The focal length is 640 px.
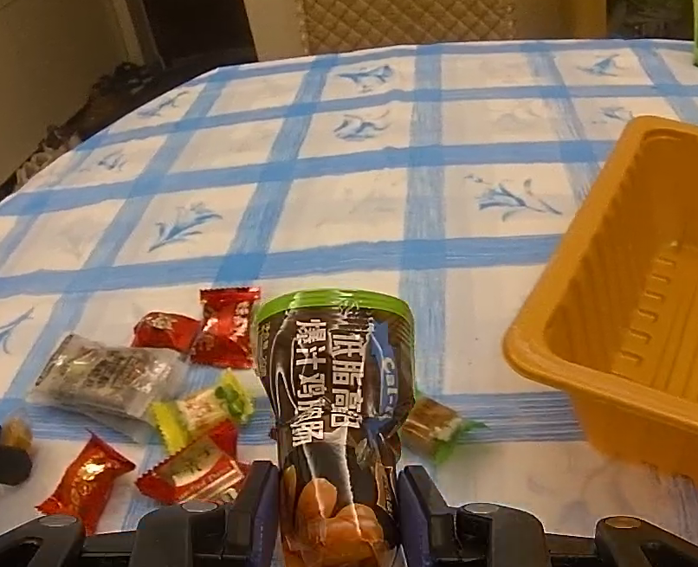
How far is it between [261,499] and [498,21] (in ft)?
4.071

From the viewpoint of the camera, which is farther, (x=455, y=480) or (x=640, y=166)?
(x=640, y=166)

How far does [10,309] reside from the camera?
411mm

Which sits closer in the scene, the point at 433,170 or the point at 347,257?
the point at 347,257

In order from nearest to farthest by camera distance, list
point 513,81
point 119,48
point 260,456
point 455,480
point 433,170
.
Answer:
1. point 455,480
2. point 260,456
3. point 433,170
4. point 513,81
5. point 119,48

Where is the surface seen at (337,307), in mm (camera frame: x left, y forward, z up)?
(3, 162, -6)

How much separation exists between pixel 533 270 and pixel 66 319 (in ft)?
0.948

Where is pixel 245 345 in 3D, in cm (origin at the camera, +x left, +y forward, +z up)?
(5.3, 33.1, -3.2)

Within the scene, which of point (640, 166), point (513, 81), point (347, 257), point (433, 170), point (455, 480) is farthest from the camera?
point (513, 81)

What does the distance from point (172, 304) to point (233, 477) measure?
0.559 ft

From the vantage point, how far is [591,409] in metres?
0.230

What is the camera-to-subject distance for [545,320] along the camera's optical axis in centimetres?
22.6

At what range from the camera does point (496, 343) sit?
1.025ft

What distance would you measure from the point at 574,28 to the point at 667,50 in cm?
71.0

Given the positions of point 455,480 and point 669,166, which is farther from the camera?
point 669,166

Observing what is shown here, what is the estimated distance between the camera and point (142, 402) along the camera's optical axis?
0.975 feet

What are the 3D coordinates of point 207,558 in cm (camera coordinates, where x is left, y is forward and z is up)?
(2.1, 8.7, -4.0)

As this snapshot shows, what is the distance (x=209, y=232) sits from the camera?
437 millimetres

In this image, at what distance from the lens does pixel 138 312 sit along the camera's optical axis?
0.381 metres

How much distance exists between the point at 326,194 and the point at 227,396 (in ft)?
0.632

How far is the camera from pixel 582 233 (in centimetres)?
26.3

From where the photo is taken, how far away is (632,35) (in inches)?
47.32

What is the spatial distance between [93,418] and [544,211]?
292mm
